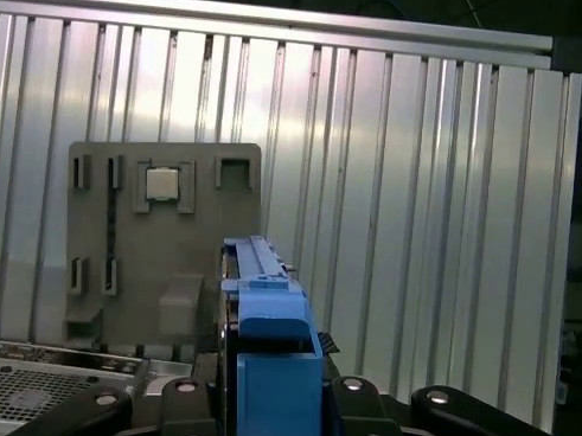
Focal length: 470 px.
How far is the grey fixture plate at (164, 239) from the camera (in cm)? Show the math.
Real size ~ 23.3 cm
Edges: (161, 357), (165, 143)
Size in pixels = sqrt((165 - 161)**2 + (357 - 143)**2) = 214 px
Depth = focal length * real size / size in pixels = 470 * 23.3 / 214 = 51.2 cm
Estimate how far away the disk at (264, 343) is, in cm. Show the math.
Real size ~ 2.7 cm
Edges: (221, 343), (320, 343)
Size in pixels = 320 - 221 = 99 px
Depth = focal length * real size / size in pixels = 470 * 2.7 / 99 = 12.8 cm
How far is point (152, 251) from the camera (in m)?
0.504
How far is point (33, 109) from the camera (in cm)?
51.7
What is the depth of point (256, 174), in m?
0.508
